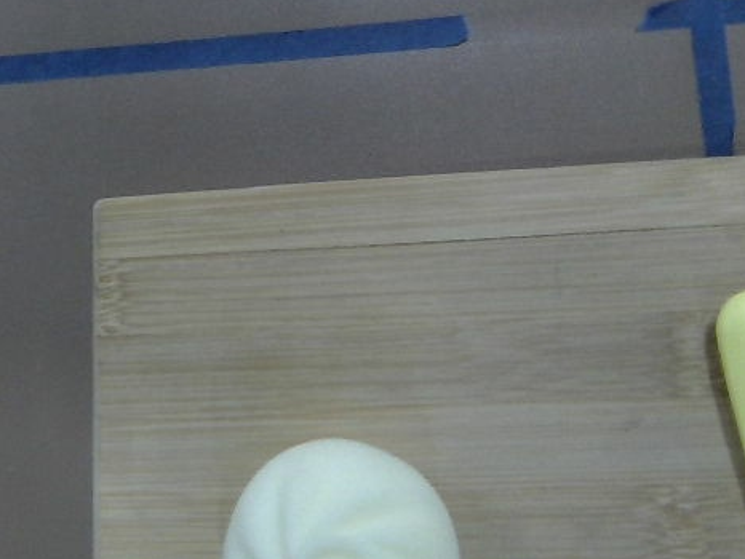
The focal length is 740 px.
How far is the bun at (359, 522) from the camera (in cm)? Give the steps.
True size: about 5.6 cm
Endpoints: (229, 522), (451, 522)
Apparent size = 451 - 229 = 222 px
Depth = focal length * true size / apparent size = 740 * 5.6 / 222 = 18.7 cm
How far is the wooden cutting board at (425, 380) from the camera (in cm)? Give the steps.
True size: about 17.5 cm
Endpoints: (95, 380), (721, 380)
Apparent size = 721 - 95 = 626 px
Depth = focal length * true size / apparent size = 740 * 17.5 / 626 = 20.7 cm
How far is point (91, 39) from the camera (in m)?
0.25
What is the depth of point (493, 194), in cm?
21.3
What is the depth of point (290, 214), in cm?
21.9
